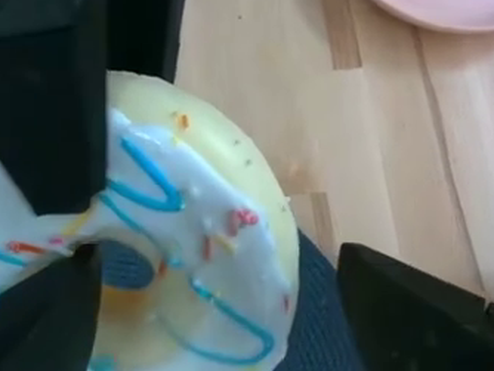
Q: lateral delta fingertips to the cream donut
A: left 0.3in
